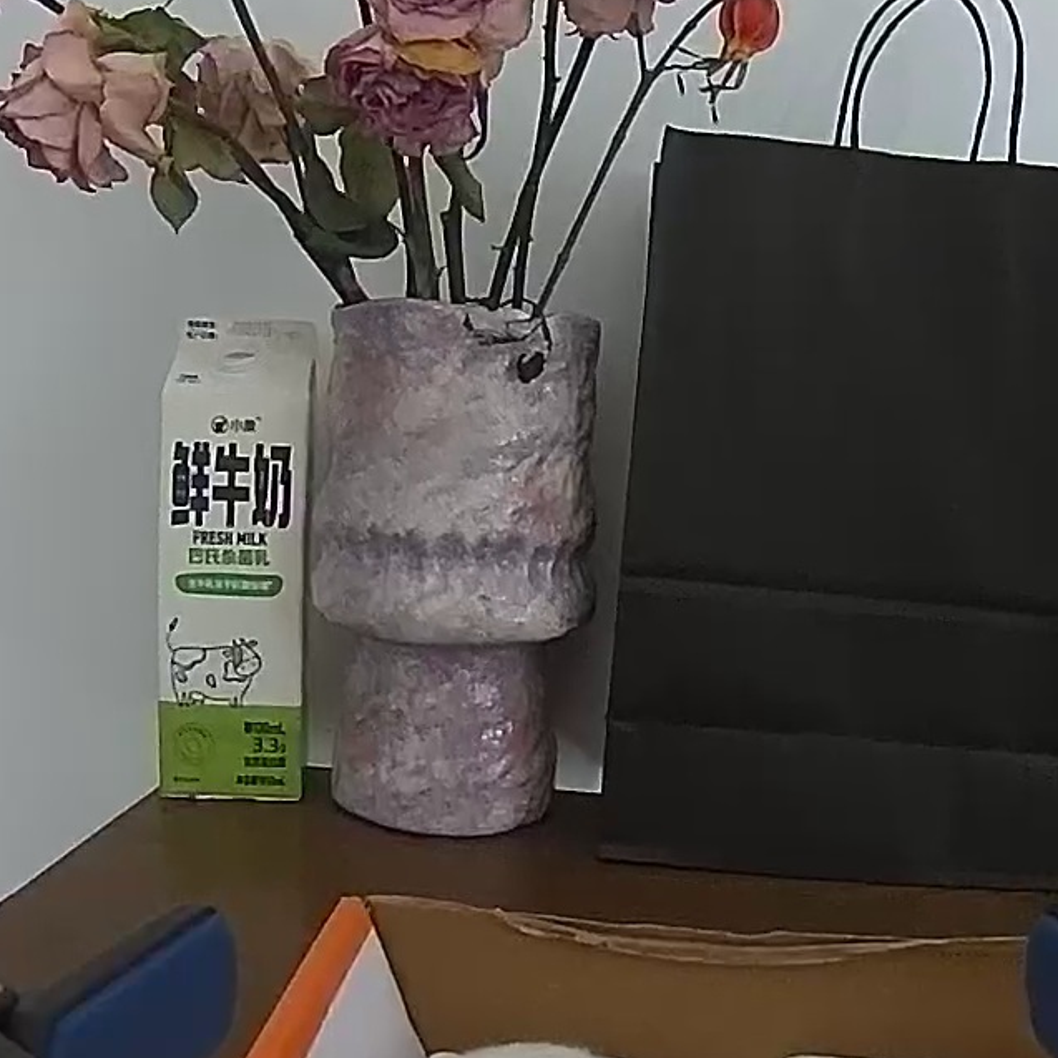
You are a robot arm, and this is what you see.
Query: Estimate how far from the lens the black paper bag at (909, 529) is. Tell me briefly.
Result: About 20.6 inches from the camera.
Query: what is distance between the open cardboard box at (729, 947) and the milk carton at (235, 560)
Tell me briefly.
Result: About 13.6 inches.
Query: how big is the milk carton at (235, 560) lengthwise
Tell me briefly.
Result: Approximately 9.1 inches.
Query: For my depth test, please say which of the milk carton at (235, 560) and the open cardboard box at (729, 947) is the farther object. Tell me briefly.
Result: The more distant is the milk carton.
